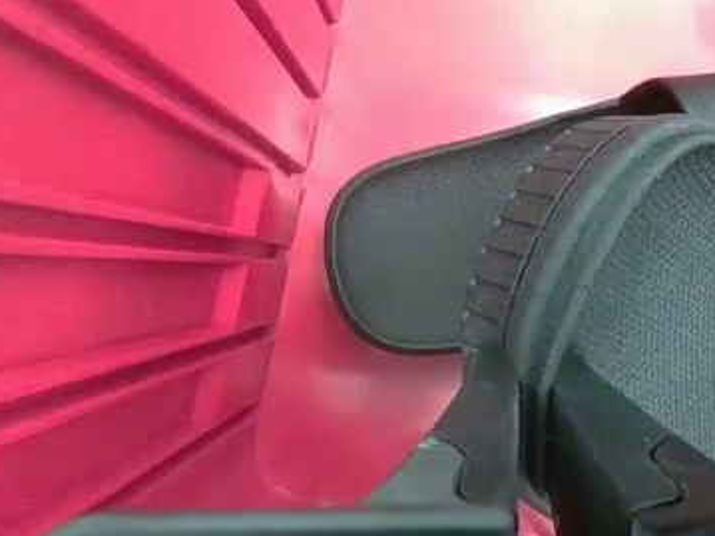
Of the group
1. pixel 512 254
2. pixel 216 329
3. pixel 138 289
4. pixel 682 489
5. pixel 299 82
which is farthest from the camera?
pixel 299 82

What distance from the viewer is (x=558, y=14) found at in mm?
270

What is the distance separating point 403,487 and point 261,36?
0.563ft

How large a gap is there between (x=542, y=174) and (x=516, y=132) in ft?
0.47

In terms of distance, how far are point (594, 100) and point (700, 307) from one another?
16.0 centimetres

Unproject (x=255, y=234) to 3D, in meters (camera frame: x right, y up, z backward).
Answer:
(-0.033, 0.012, -0.229)

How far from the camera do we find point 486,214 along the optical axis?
0.25m

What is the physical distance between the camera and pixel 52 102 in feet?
0.39

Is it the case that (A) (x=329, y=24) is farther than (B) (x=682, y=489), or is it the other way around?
(A) (x=329, y=24)

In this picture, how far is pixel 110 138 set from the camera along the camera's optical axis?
0.456ft

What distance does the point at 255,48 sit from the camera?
0.20 meters

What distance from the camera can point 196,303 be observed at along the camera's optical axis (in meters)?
0.20

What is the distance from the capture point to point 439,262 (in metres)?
0.25

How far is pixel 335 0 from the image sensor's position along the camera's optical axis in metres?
0.26

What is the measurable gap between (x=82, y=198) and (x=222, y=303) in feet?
0.31

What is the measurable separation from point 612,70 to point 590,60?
0.035 ft

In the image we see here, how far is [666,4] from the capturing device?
266mm

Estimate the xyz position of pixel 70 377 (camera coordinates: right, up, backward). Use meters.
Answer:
(-0.055, -0.021, -0.138)

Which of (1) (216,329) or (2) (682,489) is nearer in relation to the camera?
(2) (682,489)

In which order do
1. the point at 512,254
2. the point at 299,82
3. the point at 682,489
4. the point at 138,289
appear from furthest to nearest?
the point at 299,82 > the point at 138,289 > the point at 512,254 > the point at 682,489

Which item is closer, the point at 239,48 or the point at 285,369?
the point at 239,48

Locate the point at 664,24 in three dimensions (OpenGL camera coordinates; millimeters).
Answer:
(134, 107, -266)

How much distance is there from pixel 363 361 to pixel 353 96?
0.11 m
